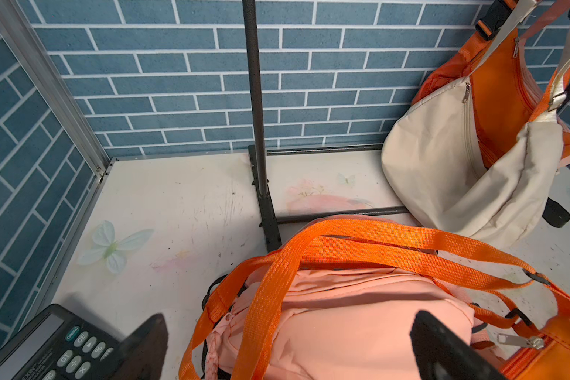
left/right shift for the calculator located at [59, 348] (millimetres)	290 left
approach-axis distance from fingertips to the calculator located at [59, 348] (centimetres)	12.4
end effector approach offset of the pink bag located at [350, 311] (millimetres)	99
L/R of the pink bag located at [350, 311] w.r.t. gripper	right
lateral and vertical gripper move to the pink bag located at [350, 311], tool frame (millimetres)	60 right and 135 down
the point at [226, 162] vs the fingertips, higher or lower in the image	higher
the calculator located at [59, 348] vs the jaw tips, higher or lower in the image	lower
